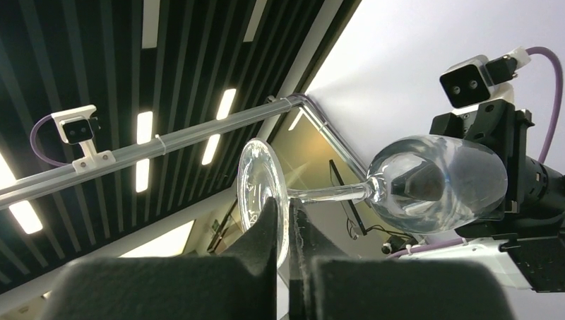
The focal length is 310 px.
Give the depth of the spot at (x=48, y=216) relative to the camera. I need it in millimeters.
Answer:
Approximately 2784 millimeters.
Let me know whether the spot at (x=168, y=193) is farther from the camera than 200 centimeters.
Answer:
yes
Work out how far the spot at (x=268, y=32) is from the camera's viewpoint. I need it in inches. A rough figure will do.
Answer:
Around 96 inches.
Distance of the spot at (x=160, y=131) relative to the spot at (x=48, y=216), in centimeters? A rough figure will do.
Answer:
~133 centimeters
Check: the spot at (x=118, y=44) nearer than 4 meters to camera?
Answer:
yes
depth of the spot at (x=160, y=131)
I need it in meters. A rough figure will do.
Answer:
I'd estimate 2.65 meters.
